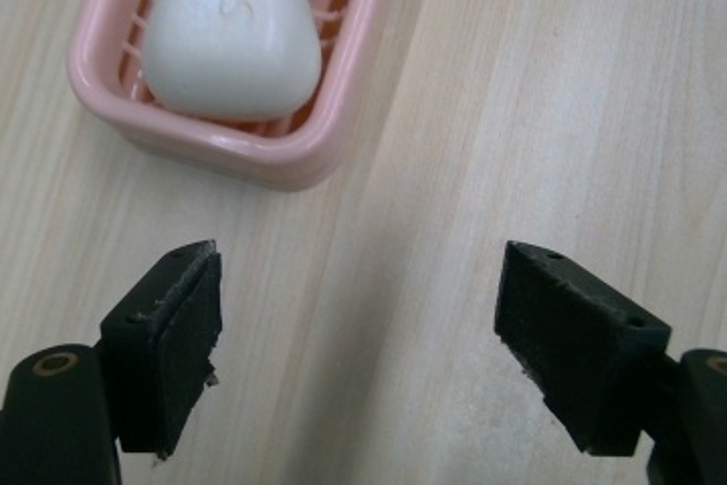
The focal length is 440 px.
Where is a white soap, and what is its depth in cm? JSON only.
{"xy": [231, 49], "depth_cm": 11.3}
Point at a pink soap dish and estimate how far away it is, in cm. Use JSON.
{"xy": [281, 152], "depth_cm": 12.3}
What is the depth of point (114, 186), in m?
0.16
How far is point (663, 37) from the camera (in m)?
0.15
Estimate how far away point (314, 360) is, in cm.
15.2
